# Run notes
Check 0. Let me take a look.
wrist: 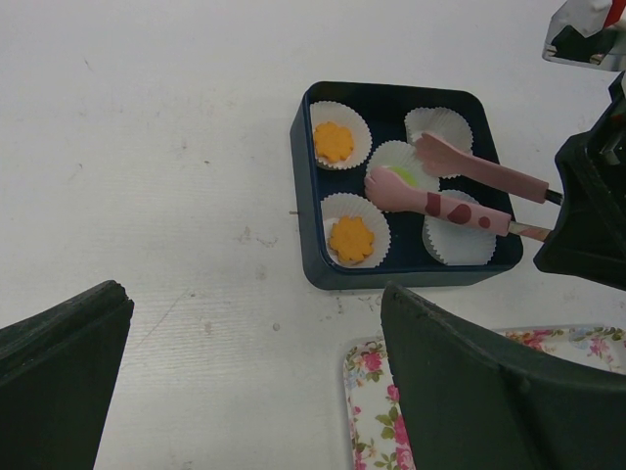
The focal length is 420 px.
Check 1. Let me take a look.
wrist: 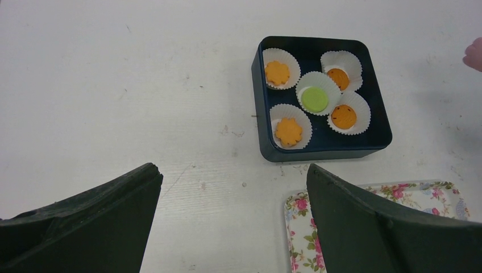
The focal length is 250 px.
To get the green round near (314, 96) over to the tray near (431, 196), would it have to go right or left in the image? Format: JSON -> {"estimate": "right"}
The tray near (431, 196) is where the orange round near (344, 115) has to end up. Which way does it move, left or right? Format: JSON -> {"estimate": "right"}
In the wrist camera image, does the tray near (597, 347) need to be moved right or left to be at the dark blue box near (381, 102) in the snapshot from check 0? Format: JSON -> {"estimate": "left"}
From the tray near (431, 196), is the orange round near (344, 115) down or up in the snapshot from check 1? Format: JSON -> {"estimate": "up"}
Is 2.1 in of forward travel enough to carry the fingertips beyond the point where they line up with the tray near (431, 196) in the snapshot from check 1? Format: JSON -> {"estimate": false}
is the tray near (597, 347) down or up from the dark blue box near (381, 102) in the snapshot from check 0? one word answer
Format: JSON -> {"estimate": "down"}
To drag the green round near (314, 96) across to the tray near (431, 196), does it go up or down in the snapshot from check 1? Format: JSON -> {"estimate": "down"}
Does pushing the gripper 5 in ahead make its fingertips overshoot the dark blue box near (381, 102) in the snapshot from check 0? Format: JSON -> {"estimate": false}
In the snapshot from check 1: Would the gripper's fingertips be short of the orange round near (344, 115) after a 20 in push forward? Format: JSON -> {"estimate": false}
